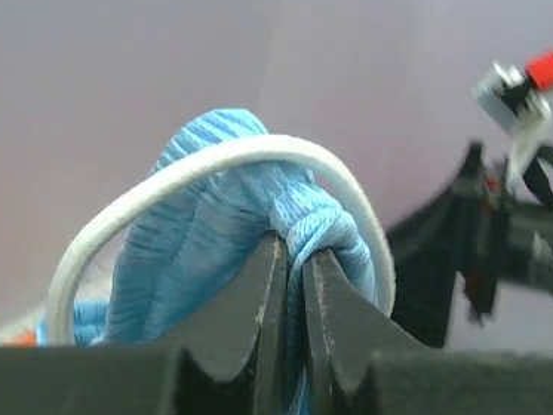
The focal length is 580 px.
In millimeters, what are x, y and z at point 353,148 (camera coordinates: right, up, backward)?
(120, 91, -892)

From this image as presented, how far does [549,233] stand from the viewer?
0.333 metres

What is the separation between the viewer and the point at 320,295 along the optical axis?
0.102m

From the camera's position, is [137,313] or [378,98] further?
[378,98]

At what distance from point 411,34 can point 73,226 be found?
0.526 meters

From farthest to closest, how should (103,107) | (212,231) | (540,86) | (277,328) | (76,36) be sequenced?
(103,107)
(76,36)
(540,86)
(212,231)
(277,328)

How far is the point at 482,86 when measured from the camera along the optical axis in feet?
1.077

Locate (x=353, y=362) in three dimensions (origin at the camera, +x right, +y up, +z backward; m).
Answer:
(0.009, -0.019, -0.071)

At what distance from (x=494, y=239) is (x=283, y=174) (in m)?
0.228

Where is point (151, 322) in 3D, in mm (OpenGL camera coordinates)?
(-32, -30, -153)

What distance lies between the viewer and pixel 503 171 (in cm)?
34.4

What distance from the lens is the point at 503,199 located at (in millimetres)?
318

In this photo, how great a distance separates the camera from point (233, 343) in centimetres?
8.0

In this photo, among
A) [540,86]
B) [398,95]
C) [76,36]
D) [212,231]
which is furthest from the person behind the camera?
[398,95]

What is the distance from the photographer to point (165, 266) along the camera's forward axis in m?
0.148

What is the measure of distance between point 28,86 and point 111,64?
10.8 cm

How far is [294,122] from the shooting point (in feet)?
3.103

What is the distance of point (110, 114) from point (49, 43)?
14.3 centimetres

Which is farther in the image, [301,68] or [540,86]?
[301,68]

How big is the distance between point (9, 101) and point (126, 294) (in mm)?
550

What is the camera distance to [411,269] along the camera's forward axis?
340 millimetres

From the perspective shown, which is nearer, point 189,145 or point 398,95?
point 189,145

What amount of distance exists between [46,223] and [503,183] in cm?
60.7
